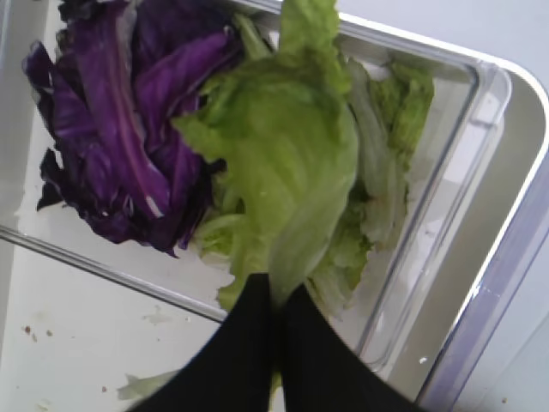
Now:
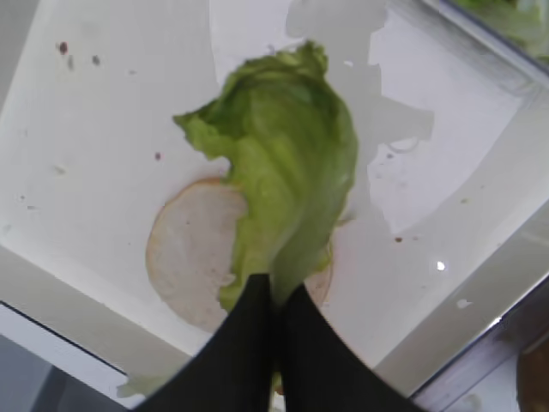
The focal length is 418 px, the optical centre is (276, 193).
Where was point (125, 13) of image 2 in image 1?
[60, 305]
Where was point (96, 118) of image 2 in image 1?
[59, 372]
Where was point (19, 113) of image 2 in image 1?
[12, 377]
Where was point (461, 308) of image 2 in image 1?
out of view
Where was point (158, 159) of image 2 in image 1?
[105, 393]
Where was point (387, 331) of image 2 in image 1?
out of view
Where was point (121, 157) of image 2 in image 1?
[81, 396]
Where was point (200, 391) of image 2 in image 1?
on the gripper
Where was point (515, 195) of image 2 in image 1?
hidden
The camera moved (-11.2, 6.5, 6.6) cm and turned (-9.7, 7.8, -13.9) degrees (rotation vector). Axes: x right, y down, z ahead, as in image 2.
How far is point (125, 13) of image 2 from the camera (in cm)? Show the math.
Same point in image 1: (60, 305)
Lens distortion: small
With the camera's turn undone = (60, 305) rotated by (9.7, -7.8, 13.9) degrees = (-26, 174)
Disparity in y = 174 - 13 = 161 px
Pixels from centre = 174 - 193 = -19 px
Depth = (focal length * move down - pixels from centre * move ahead) / disparity = (418 * 6.5 - (-19) * 6.6) / 161 = (2717 - (-125.4)) / 161 = 2842.4 / 161 = 17.7 cm
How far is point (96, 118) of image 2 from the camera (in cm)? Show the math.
Same point in image 1: (59, 372)
Lens distortion: small
With the camera's turn undone = (59, 372) rotated by (9.7, -7.8, 13.9) degrees = (-37, 240)
Disparity in x = -37 - 96 = -133 px
Pixels from centre = -37 - 276 = -313 px
Depth = (focal length * move right - pixels from centre * move ahead) / disparity = (418 * (-11.2) - (-313) * 6.6) / (-133) = (-4681.6 - (-2065.8)) / (-133) = -2615.8 / (-133) = 19.7 cm
